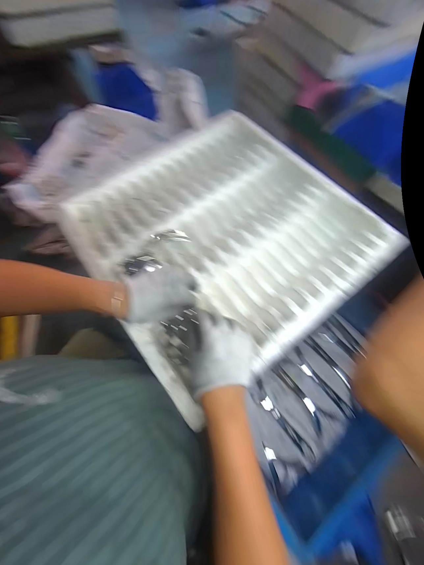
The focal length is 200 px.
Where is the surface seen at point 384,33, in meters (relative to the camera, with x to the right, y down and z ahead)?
(0.658, -0.953, 0.780)

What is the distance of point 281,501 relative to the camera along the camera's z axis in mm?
458

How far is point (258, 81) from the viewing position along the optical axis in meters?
1.141

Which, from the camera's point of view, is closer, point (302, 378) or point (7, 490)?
point (7, 490)

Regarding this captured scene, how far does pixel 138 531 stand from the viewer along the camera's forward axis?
0.147 meters

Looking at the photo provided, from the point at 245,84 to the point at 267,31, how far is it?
0.228m

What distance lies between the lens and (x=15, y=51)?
1004mm

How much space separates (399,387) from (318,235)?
33.2 cm

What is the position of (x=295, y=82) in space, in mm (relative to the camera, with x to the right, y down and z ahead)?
(430, -1033, 1053)

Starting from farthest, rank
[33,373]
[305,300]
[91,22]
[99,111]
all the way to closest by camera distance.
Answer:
[91,22] > [99,111] > [305,300] > [33,373]

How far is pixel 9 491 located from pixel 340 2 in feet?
5.018

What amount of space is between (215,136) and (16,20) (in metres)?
1.256

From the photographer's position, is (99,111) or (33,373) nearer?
(33,373)

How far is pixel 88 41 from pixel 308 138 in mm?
1297

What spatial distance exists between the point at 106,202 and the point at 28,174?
9.90 inches

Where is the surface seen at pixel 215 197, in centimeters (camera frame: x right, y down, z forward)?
(0.9, -20.2, 48.4)

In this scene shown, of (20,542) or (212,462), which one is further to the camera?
(212,462)

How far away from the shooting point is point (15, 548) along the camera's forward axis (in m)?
0.110

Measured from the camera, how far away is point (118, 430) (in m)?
0.199

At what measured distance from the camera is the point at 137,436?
21.2 centimetres

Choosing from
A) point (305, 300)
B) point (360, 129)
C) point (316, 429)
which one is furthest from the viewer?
point (360, 129)

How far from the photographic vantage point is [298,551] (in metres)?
0.362

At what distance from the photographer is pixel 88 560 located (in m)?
0.120
